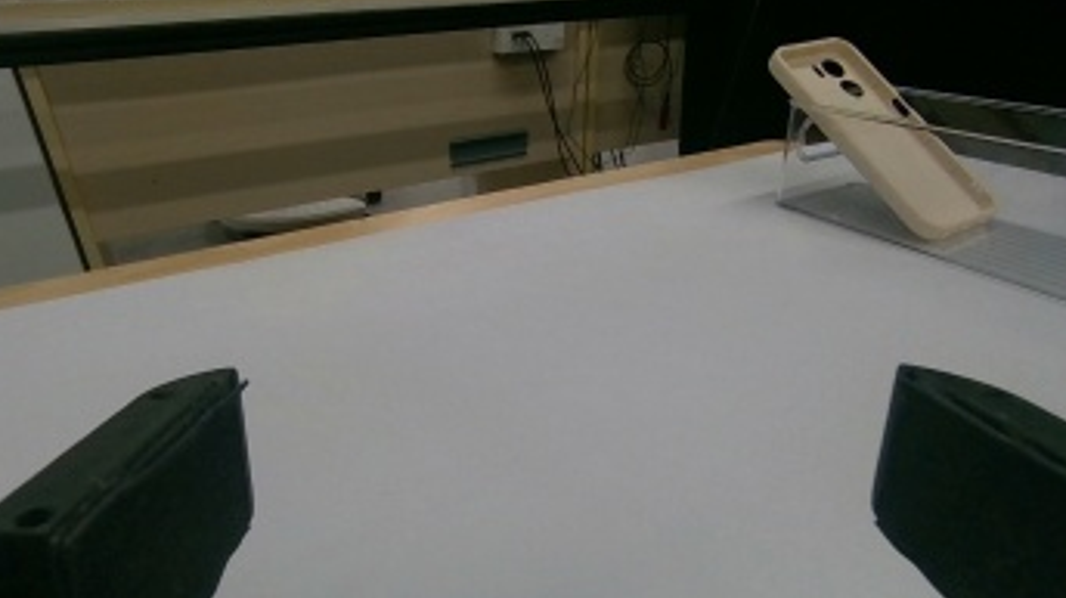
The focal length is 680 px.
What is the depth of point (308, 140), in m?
1.43
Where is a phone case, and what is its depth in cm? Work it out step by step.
Location: (931, 190)
Edges: (797, 44), (964, 227)
Size in pixels = √((964 - 797)² + (227 - 44)²) = 248 px
True size ≈ 16.9 cm
Depth = focal length · true size / size in pixels = 680 · 16.9 / 248 = 46.3 cm
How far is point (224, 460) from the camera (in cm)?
8.5
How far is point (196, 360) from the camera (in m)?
0.32
